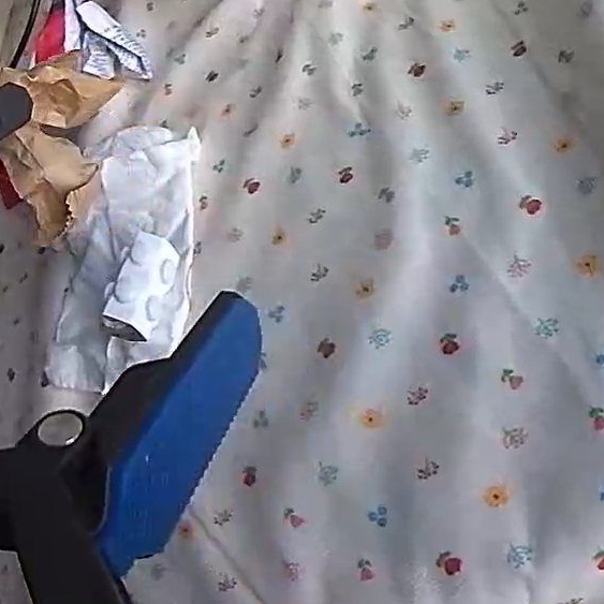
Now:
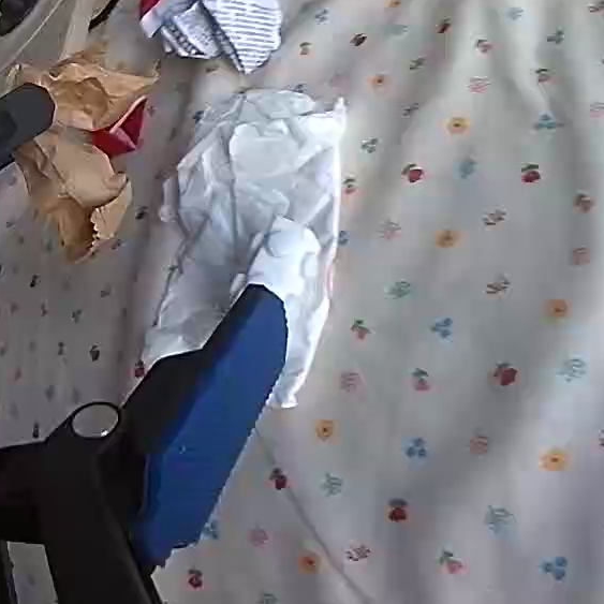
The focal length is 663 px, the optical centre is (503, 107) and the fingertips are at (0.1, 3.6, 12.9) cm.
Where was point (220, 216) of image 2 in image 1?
[99, 239]
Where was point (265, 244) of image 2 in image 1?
[129, 255]
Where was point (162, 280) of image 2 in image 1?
[59, 300]
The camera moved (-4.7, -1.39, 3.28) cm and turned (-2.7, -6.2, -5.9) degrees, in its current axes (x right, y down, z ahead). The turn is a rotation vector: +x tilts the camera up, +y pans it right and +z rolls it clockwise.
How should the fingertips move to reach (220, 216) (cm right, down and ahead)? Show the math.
In image 1: (99, 239)
Lens distortion: too large to triangulate
Depth ~ 24.8 cm
Right of the camera ~ -11.4 cm
Down from the camera ~ 4.4 cm
From the fingertips = (right, down, depth) - fingertips = (-11.4, 4.4, 24.8) - (0.1, 3.6, 12.9) = (-11.5, 0.8, 11.9) cm
Between the fingers? no
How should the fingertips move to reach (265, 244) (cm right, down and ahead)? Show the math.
In image 1: (129, 255)
Lens distortion: too large to triangulate
Depth ~ 21.7 cm
Right of the camera ~ -8.3 cm
Down from the camera ~ 4.8 cm
From the fingertips = (right, down, depth) - fingertips = (-8.3, 4.8, 21.7) - (0.1, 3.6, 12.9) = (-8.4, 1.2, 8.8) cm
Between the fingers? no
